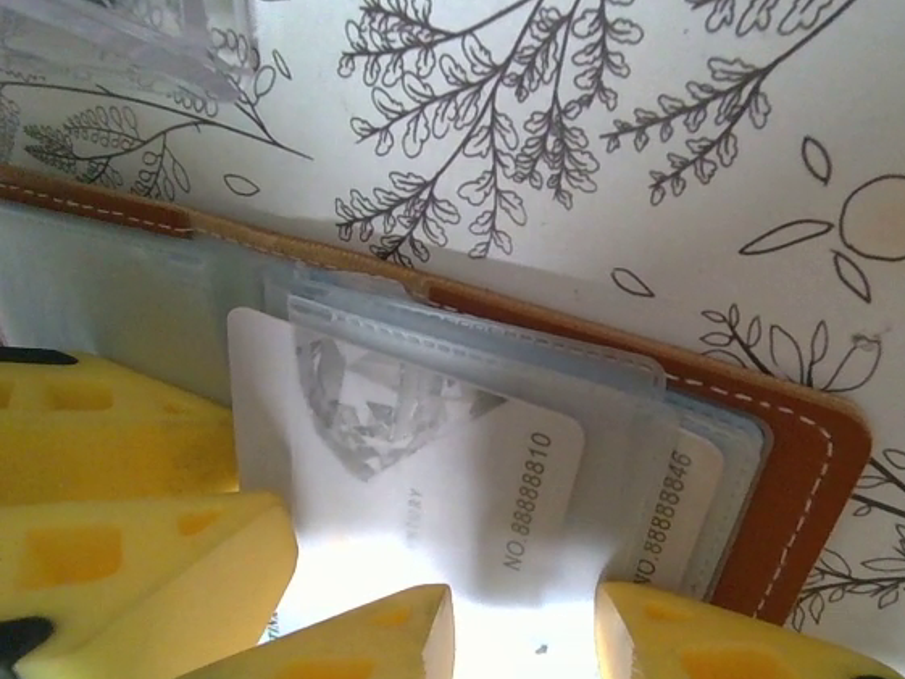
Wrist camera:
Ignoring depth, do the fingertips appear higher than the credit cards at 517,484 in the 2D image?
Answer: no
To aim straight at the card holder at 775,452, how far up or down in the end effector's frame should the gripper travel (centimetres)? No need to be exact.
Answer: up by 3 cm
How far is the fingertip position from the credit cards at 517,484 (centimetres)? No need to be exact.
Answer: 2 cm
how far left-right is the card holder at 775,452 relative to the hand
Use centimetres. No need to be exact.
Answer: right by 3 cm
